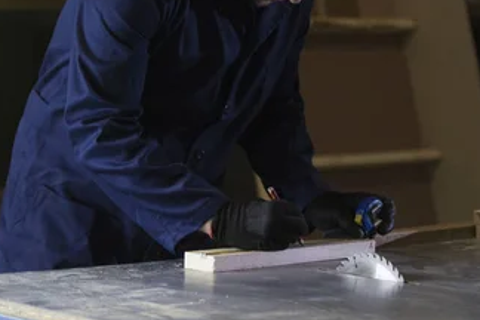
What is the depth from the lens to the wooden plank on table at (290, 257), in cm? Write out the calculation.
Opposite edges: (183, 264), (376, 248)
Real size across the line of sight ≈ 38.6 cm
Size in pixels = √((376 − 183)² + (264 − 248)²) = 194 px
Focal length ≈ 1420 px
Distance from the camera = focal length × real size / size in pixels = 1420 × 38.6 / 194 = 282.5 cm
